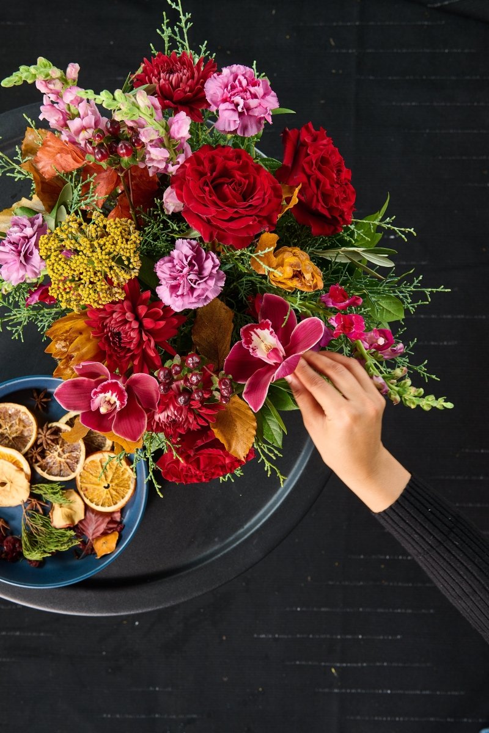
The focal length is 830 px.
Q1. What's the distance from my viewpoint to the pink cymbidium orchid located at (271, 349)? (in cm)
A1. ~68 cm

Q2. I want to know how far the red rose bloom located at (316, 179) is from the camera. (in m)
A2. ~0.68 m

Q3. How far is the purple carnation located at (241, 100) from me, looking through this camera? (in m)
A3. ~0.65 m

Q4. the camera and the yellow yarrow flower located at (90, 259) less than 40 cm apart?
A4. no

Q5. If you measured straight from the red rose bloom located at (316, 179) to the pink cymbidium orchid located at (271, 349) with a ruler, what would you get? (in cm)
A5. ~14 cm

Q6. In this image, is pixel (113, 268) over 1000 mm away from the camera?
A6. no

